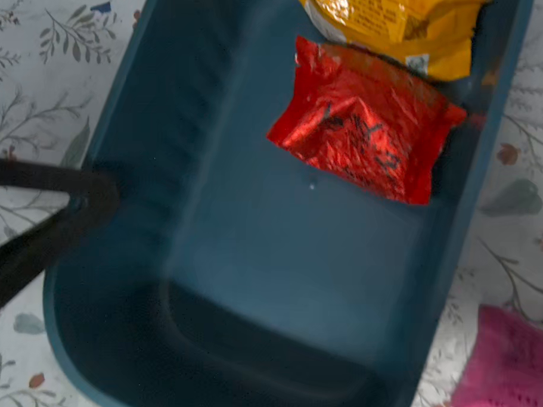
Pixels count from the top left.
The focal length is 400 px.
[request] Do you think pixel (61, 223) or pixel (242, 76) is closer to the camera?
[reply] Pixel (61, 223)
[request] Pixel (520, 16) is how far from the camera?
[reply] Approx. 6.2 inches
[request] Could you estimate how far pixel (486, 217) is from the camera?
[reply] Approx. 8.1 inches
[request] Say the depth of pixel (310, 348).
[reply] Approx. 8.3 inches
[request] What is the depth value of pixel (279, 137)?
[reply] Approx. 8.0 inches
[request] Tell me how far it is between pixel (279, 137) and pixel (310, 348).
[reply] Approx. 4.1 inches
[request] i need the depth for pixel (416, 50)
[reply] Approx. 7.8 inches
